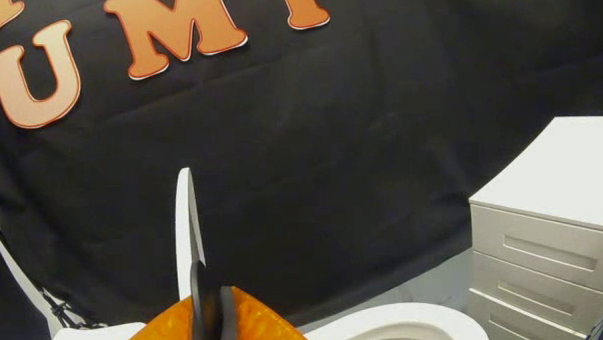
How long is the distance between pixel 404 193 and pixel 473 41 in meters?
0.86

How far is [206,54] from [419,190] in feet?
3.20

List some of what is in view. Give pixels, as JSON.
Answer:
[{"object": "lid", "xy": [185, 221]}]

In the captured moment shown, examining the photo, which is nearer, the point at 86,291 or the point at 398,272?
the point at 86,291

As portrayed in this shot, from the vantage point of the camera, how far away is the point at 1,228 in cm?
73.8

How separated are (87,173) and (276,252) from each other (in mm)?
685

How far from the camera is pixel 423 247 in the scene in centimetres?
134.5

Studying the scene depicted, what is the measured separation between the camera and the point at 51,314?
0.84 m

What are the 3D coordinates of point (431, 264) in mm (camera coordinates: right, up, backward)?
(611, -472, -1346)

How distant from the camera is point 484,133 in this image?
4.470 feet

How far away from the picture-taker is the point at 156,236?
0.94 m

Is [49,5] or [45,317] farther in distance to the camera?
[45,317]

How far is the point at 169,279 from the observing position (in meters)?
0.98

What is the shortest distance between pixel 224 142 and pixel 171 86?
248 millimetres

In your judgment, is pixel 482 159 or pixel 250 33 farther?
pixel 482 159

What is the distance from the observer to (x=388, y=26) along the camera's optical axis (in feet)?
3.63

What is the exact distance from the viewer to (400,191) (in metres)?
1.23

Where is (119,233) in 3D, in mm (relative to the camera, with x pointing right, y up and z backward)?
(-561, -238, -896)
